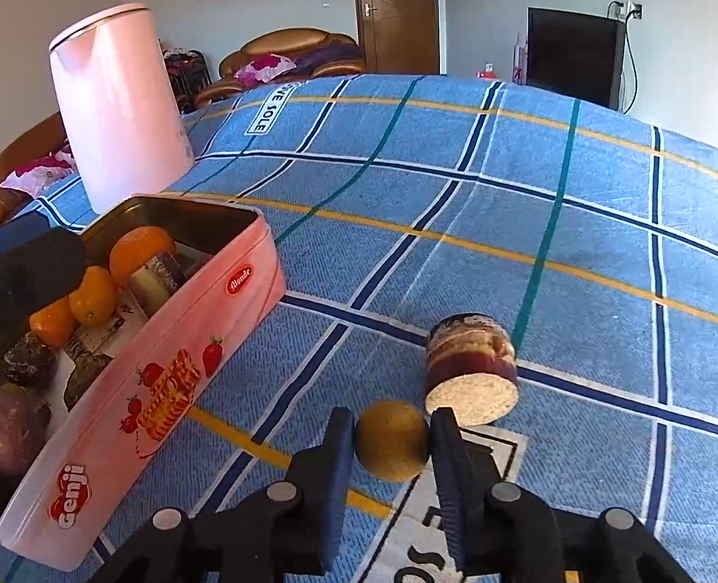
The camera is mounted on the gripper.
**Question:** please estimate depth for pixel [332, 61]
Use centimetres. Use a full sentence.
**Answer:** The camera sees pixel [332, 61] at a depth of 294.7 cm.

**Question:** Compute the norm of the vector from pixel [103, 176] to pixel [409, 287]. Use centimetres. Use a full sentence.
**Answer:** Measured in 3D, the distance from pixel [103, 176] to pixel [409, 287] is 34.6 cm.

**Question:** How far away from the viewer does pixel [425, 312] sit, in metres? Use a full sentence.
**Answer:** From the viewpoint of this photo, pixel [425, 312] is 0.183 m away.

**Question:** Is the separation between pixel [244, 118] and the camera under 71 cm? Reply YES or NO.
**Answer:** YES

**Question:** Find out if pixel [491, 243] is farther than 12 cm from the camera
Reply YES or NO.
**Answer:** YES

